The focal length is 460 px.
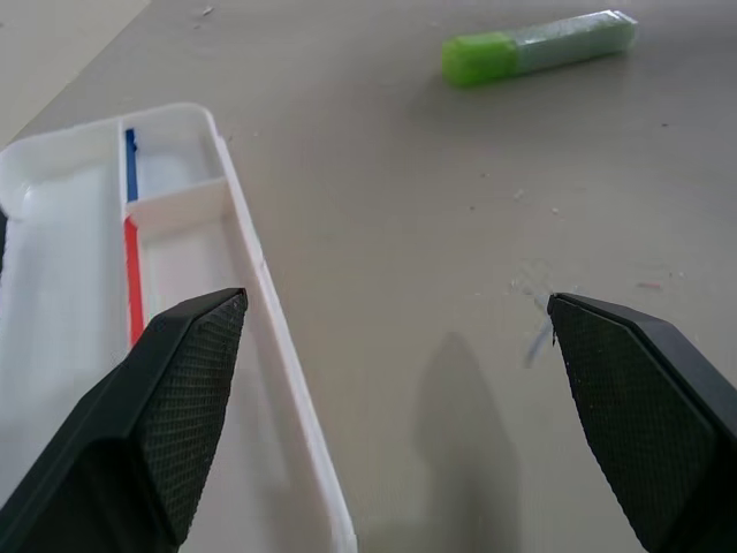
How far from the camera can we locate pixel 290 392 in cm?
11.9

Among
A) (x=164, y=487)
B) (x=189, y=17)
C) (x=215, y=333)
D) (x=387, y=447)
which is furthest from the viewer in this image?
(x=189, y=17)

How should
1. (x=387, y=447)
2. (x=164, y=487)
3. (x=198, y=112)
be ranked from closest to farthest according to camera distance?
(x=164, y=487) → (x=387, y=447) → (x=198, y=112)

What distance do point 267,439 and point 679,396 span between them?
8.9 cm

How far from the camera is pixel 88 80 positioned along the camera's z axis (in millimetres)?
241

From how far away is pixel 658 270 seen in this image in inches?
5.46

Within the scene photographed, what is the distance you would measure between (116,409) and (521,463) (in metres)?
0.09

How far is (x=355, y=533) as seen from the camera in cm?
9.9

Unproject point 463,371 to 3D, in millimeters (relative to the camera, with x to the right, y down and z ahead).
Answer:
(26, 25, 123)

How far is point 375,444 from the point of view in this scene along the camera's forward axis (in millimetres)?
111

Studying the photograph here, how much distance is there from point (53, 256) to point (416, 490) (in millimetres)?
148

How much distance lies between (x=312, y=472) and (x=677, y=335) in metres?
0.08

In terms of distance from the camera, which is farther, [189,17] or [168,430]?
[189,17]

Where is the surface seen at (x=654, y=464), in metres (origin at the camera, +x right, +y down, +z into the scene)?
(0.042, 0.027, 0.065)

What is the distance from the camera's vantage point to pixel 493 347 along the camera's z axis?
0.417 feet

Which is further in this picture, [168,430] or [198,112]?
[198,112]

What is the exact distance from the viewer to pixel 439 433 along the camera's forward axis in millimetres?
112

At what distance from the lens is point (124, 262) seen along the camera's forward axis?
15.2 cm

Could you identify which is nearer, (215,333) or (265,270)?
(215,333)

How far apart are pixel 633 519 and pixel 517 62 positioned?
7.93 inches

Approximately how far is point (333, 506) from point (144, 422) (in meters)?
0.05

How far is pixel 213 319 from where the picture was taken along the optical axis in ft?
0.27

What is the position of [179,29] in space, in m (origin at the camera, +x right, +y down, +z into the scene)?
(-0.121, -0.162, 0.289)
